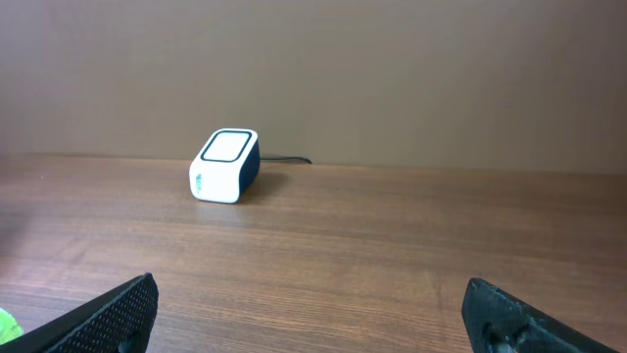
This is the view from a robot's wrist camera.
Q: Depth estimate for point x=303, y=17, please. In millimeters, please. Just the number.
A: 525
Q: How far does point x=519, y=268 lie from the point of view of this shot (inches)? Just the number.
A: 13.9
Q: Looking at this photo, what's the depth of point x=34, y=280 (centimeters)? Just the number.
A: 37.1
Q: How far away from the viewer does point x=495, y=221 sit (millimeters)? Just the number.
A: 438
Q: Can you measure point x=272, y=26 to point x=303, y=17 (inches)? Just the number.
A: 2.2
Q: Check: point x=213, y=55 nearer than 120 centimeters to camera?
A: yes
